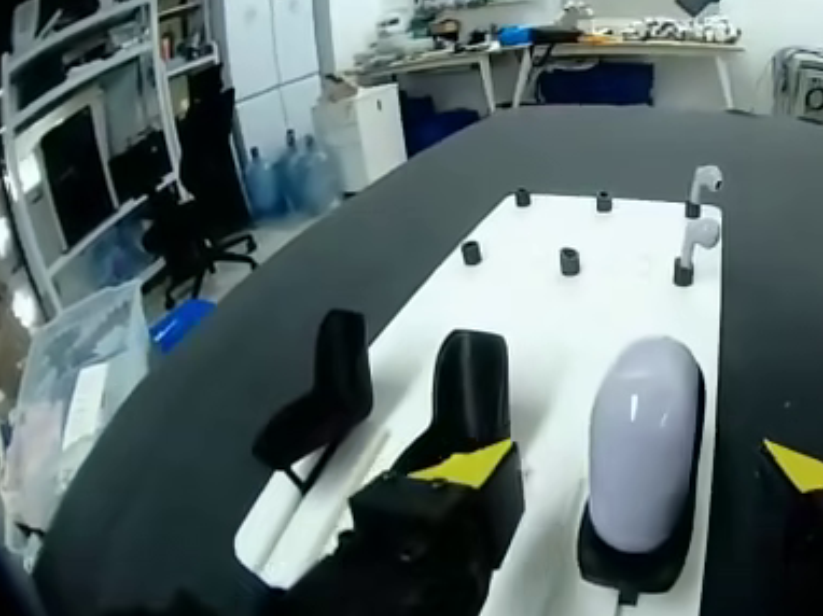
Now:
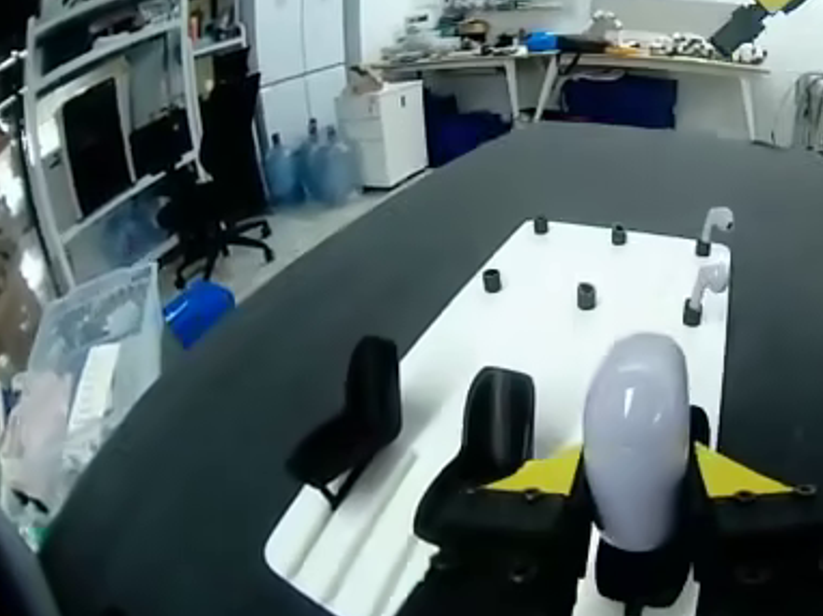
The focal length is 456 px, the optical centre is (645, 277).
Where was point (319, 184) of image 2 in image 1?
[301, 194]
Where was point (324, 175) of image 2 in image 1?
[305, 185]
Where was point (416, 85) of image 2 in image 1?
[392, 88]
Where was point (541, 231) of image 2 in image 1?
[524, 204]
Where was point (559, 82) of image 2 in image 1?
[533, 75]
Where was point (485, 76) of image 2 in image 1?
[460, 74]
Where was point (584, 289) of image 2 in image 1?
[567, 254]
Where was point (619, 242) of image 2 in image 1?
[604, 209]
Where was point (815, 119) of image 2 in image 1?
[793, 94]
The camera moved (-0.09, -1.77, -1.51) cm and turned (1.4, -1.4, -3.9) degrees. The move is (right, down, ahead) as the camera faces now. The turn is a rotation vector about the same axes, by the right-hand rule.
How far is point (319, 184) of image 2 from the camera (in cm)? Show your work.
Same point in image 1: (301, 194)
Lens distortion: too large to triangulate
Estimated depth ~ 219.4 cm
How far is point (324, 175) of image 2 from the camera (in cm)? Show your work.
Same point in image 1: (305, 185)
Lens distortion: too large to triangulate
Estimated depth ~ 215.9 cm
